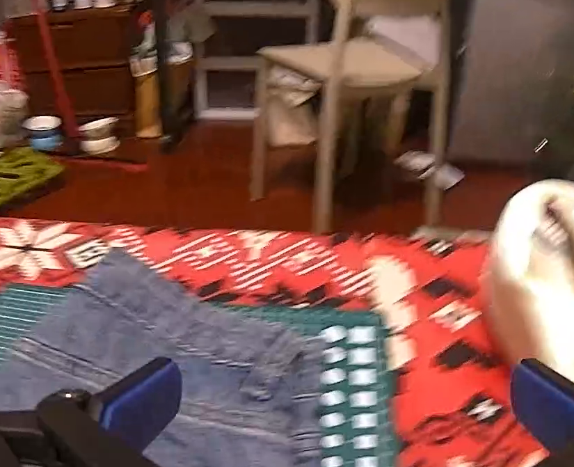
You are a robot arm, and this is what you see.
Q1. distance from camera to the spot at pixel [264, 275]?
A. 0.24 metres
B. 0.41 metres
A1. B. 0.41 metres

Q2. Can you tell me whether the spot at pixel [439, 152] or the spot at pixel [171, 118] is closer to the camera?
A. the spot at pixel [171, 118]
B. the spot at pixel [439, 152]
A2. B. the spot at pixel [439, 152]

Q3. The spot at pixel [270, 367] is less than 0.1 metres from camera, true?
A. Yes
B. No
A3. B. No

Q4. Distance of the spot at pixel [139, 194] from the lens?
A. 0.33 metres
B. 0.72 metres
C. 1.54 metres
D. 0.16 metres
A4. C. 1.54 metres

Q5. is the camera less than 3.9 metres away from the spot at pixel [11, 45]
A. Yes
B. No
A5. A. Yes

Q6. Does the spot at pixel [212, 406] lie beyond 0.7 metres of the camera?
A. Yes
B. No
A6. B. No

